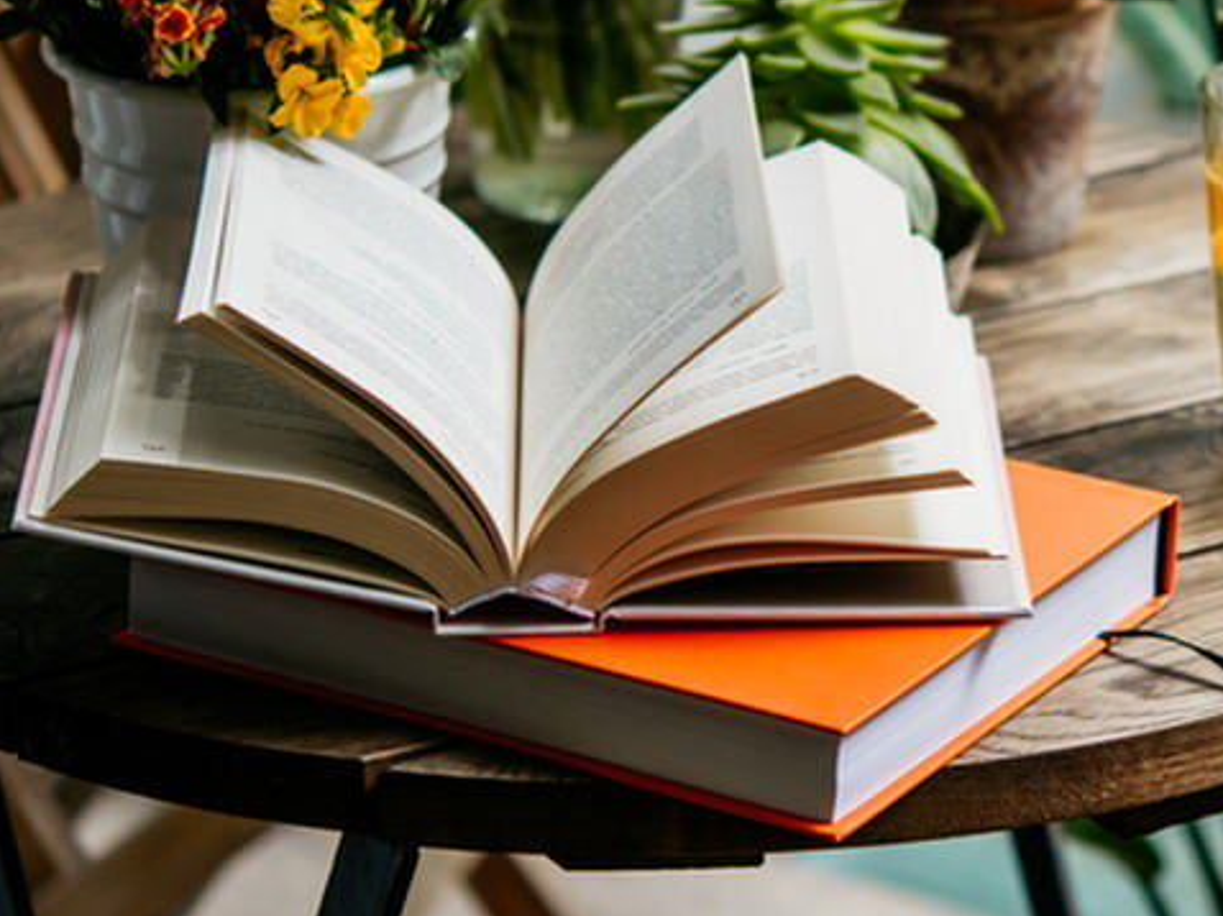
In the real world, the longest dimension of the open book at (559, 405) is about 0.9 feet.
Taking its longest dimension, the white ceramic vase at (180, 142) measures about 0.4 feet.
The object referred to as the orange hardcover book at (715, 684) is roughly 1.0 feet long.
